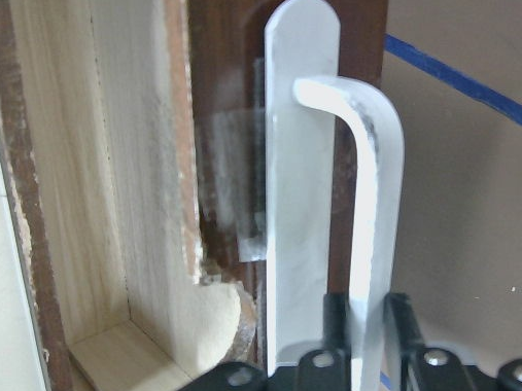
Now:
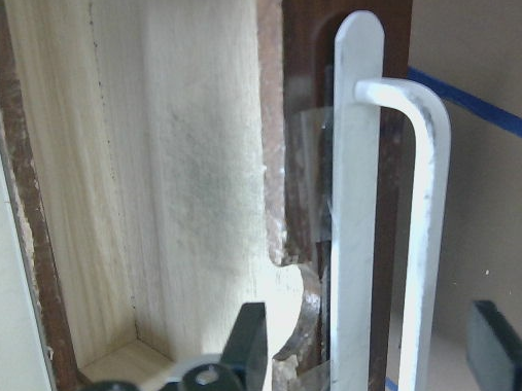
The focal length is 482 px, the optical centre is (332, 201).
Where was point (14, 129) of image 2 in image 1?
[13, 117]
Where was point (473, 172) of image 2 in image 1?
[505, 182]
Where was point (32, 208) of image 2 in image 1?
[30, 203]
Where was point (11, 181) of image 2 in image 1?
[9, 174]
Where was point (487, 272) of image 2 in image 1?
[513, 289]
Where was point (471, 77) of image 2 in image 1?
[510, 81]
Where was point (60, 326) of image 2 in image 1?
[57, 327]
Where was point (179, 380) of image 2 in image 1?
on the gripper
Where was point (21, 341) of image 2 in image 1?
[15, 341]
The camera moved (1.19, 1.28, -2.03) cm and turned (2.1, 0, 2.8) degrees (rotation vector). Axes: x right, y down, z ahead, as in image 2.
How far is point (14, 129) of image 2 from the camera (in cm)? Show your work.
Match in image 1: (13, 117)
Lens distortion: small
Corrected for the turn = (13, 117) rotated by (-2.1, 0, -2.8) degrees = (11, 151)
Parallax in y = 151 − 129 = 22 px
Pixels from centre = 151 − 201 = -50 px
Depth = (focal length × move down − pixels from centre × move ahead) ÷ parallax = (482 × 1.28 − (-50) × (-2.03)) ÷ 22 = (616.96 − 101.5) ÷ 22 = 515.46 ÷ 22 = 23.4 cm
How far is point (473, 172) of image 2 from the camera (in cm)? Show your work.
Match in image 1: (505, 182)
Lens distortion: small
Corrected for the turn = (505, 182) rotated by (-2.1, 0, -2.8) degrees = (504, 191)
Parallax in x = 504 − 473 = 31 px
Pixels from centre = 504 − 332 = 172 px
Depth = (focal length × move right − pixels from centre × move ahead) ÷ parallax = (482 × 1.19 − 172 × (-2.03)) ÷ 31 = (573.58 − (-349.16)) ÷ 31 = 922.74 ÷ 31 = 29.8 cm
